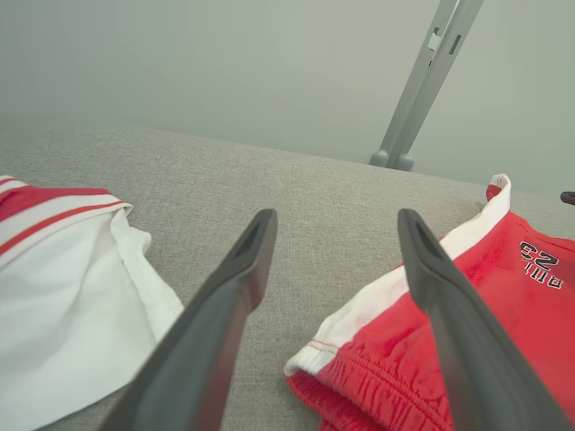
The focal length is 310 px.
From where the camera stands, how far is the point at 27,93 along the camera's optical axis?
0.578m

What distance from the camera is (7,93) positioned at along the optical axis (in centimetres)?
57.7

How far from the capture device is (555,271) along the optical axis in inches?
9.45

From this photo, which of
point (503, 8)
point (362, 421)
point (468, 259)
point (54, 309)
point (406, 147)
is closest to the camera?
point (362, 421)

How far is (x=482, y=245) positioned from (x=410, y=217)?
184 mm

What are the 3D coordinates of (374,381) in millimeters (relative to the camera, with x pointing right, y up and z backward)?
(38, -72, -131)

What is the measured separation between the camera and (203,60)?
1.781 feet

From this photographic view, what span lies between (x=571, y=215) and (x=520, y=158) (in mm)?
371

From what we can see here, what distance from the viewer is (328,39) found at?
0.519 meters

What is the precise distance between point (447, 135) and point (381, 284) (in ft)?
1.949

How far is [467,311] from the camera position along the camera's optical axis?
66 mm

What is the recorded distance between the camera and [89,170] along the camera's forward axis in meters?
0.264

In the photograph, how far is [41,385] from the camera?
0.140 meters

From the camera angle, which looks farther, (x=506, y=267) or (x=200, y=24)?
(x=200, y=24)

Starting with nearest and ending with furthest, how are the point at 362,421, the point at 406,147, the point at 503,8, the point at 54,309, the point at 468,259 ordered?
the point at 362,421 → the point at 54,309 → the point at 468,259 → the point at 503,8 → the point at 406,147

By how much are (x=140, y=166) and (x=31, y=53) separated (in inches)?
17.84

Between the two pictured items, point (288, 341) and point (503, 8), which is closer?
point (288, 341)

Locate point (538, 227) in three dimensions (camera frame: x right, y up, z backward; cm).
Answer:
(30.2, -1.5, -33.1)

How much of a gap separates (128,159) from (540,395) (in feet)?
1.021

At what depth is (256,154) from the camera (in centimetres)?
34.5

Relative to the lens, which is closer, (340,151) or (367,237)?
(367,237)

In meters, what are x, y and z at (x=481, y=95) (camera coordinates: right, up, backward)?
(0.407, 0.252, -0.585)

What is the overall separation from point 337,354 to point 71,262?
141 mm
